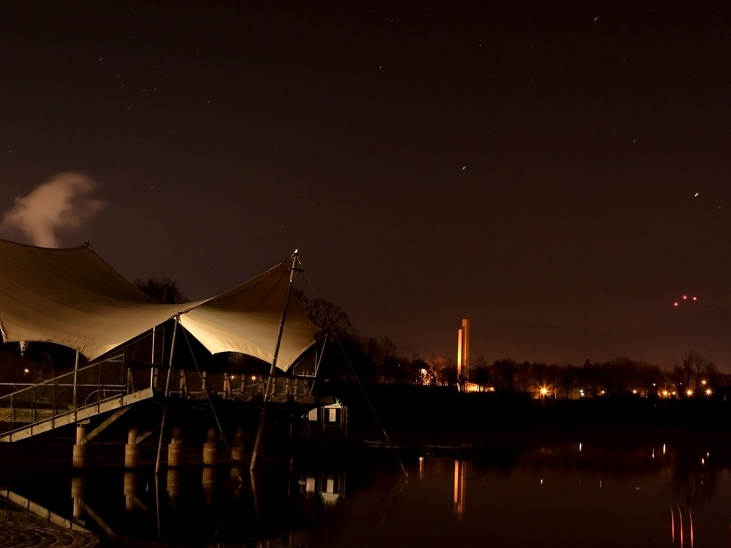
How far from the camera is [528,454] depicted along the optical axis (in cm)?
4476

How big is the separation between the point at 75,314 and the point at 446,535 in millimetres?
11696

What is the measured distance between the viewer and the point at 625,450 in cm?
5209

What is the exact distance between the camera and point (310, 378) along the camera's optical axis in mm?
32529

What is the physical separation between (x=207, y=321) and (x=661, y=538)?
49.1 feet

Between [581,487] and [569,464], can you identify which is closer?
[581,487]

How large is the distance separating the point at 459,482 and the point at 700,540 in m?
10.6

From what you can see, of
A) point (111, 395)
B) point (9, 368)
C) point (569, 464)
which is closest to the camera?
point (111, 395)

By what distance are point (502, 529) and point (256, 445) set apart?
422 inches

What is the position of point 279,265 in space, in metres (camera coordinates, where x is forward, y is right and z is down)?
(28.11, -2.51, -0.23)

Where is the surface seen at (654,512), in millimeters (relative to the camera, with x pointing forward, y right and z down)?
(23492, 6982, 5783)

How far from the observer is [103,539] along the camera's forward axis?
1382 centimetres

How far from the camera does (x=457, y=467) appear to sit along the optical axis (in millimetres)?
35213

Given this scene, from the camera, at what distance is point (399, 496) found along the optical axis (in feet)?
82.6

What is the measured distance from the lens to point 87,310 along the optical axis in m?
25.2

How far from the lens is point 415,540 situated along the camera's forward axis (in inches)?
697

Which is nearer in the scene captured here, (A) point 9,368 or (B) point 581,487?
(B) point 581,487

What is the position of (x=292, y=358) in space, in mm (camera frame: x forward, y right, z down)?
(33514, -2551, 2933)

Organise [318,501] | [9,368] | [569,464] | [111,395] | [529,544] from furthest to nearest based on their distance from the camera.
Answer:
[9,368]
[569,464]
[111,395]
[318,501]
[529,544]

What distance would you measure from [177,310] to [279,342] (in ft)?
9.42

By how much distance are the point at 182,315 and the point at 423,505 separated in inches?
349

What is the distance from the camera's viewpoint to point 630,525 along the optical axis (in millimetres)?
21193

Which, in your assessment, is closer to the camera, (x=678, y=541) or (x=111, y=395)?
(x=678, y=541)
